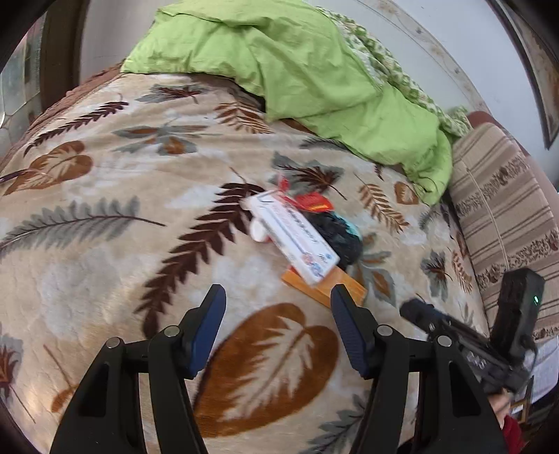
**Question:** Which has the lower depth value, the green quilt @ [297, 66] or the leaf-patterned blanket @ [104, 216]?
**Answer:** the leaf-patterned blanket

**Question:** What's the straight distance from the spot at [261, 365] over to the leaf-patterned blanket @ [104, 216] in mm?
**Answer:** roughly 220 millimeters

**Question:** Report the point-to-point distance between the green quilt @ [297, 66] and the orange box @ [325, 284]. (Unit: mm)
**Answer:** roughly 428 millimeters

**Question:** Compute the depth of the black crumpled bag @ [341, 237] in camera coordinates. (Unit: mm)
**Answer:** roughly 238 millimeters

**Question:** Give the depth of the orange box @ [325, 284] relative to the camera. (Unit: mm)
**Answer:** roughly 224 millimeters

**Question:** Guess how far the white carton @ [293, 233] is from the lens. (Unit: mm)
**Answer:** roughly 223 millimeters

